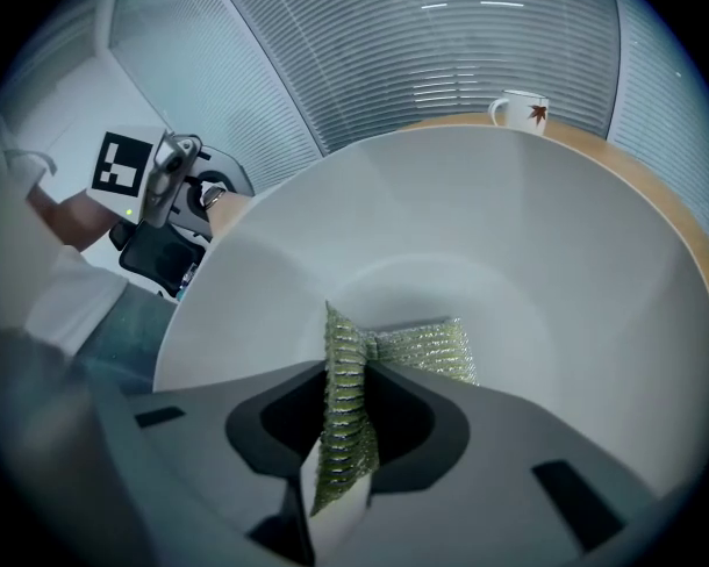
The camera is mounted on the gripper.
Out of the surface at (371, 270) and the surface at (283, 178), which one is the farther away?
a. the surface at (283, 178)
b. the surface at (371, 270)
a
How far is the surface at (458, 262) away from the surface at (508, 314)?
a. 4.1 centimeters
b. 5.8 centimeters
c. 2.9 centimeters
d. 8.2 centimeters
b
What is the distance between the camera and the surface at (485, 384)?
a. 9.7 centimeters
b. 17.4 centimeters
a
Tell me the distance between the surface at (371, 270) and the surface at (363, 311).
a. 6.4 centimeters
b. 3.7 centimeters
b
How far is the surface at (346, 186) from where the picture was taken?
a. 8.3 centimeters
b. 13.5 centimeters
b
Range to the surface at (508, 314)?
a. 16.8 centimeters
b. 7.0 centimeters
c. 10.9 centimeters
c
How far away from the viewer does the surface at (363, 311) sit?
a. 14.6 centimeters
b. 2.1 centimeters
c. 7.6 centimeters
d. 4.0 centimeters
a
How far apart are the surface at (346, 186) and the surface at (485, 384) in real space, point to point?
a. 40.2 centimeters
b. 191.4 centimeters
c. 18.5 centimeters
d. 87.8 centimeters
c
